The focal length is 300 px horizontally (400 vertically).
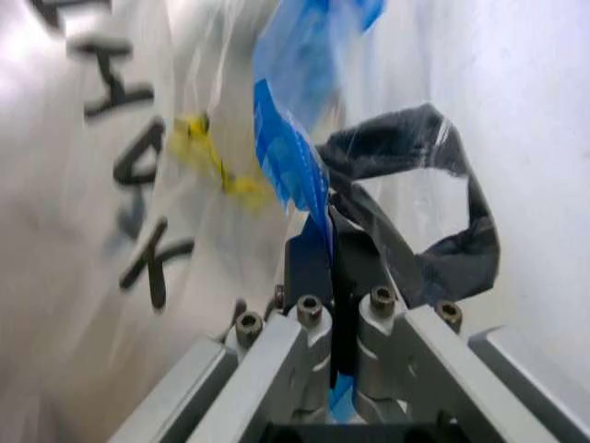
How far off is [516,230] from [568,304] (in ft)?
0.203

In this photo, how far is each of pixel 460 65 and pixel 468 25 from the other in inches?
0.91

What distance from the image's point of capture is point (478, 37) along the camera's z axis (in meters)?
0.236

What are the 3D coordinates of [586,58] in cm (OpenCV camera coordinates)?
(21.0, -8.9, 21.1)

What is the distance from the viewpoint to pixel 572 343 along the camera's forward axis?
0.255 metres

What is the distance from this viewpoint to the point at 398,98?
240 mm

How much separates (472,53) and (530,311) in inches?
6.99

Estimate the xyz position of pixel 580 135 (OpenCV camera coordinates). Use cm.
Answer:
(21.7, -5.0, 22.2)

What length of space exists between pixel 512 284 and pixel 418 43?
0.591 ft

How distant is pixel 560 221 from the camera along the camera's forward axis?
0.239 metres

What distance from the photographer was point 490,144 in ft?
0.816

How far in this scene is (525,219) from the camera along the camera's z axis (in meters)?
0.250

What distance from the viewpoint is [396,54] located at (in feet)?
0.775

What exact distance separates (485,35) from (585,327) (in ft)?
0.657

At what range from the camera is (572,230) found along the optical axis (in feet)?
0.777

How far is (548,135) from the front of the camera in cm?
23.0

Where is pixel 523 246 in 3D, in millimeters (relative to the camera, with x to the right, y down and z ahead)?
(201, 14, 255)
